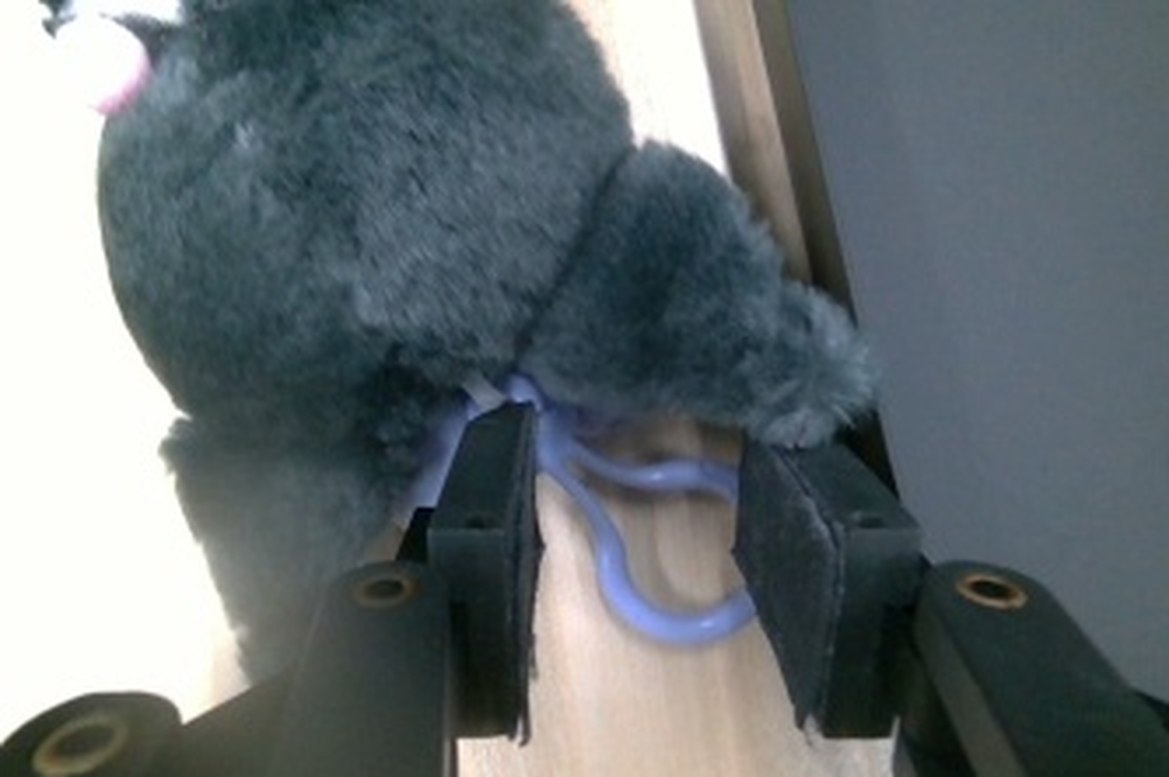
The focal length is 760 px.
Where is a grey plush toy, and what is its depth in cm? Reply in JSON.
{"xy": [400, 229], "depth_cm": 8.6}
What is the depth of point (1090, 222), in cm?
10.6
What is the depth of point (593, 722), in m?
0.12
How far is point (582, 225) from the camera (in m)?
0.09
